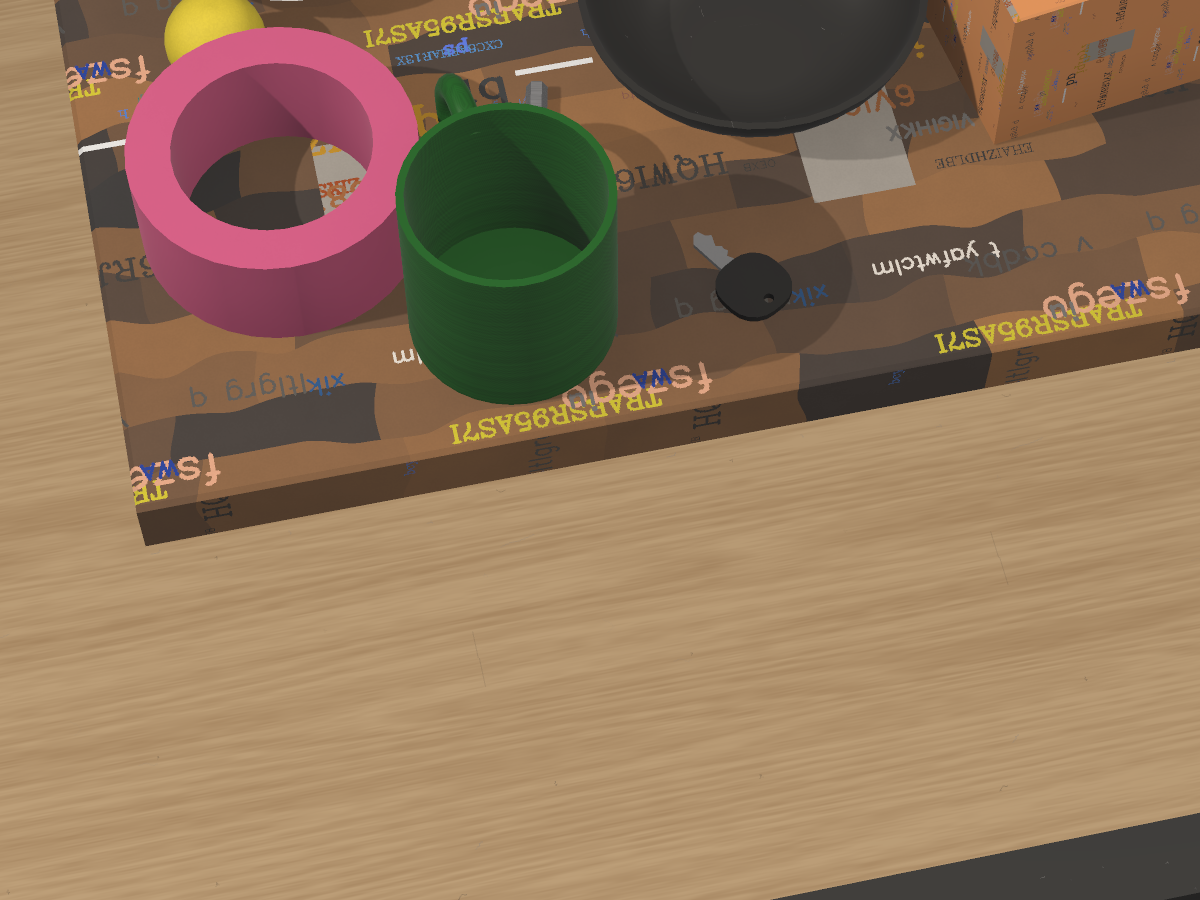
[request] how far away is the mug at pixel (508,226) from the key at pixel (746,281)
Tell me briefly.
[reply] About 0.09 m, straight-line.
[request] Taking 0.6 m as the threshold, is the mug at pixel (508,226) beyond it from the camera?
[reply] yep
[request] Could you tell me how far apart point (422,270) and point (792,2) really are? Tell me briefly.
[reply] About 0.23 m.
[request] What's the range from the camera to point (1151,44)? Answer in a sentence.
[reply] That's 1.25 m.
